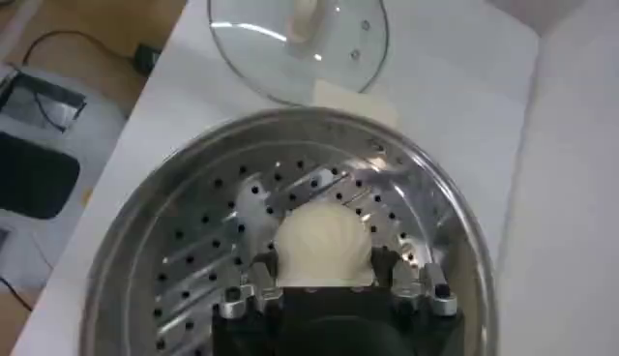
Find the depth of the perforated tray @ (194, 275). Report lengths in millimeters. Just the number.
Answer: 262
What's nearer the camera in this picture, pixel (239, 92) or pixel (81, 116)?
Answer: pixel (239, 92)
Which one is closer to the lens, pixel (332, 258) or pixel (494, 138), in this image?
Answer: pixel (332, 258)
Say the depth of pixel (345, 194). Report lengths in millimeters. Just the number.
Answer: 307
Could you estimate how far pixel (501, 263) is from the camera in millimeters? Just the number.
Answer: 517
depth from camera for pixel (528, 117)
Report lengths in millimeters. Just the number.
Answer: 576
